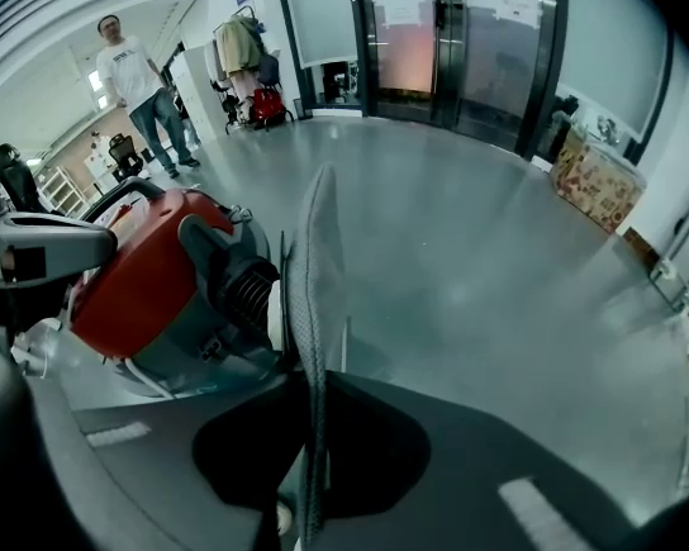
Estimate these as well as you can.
**Question:** Point column 345, row 156 is further than point column 365, row 202 by how much, in mm?
**Answer:** 303 millimeters

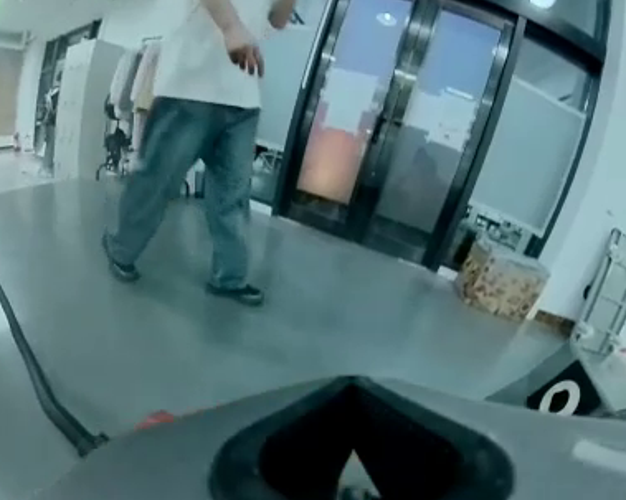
**Question:** Point column 316, row 220 is further than point column 369, row 268 by how much, in mm?
**Answer:** 509 millimeters

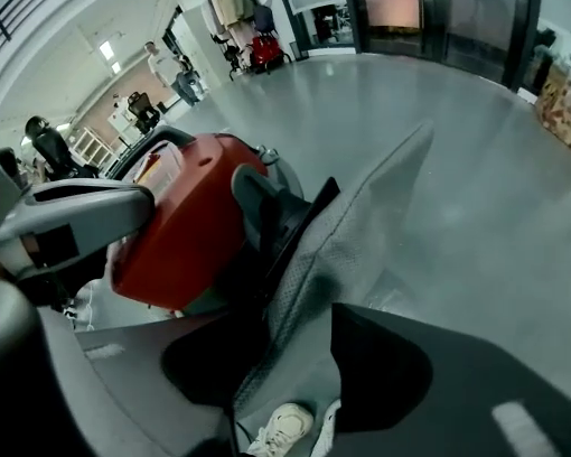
**Question:** Point column 250, row 117 is further than point column 352, row 166 by how much, in mm?
**Answer:** 523 millimeters

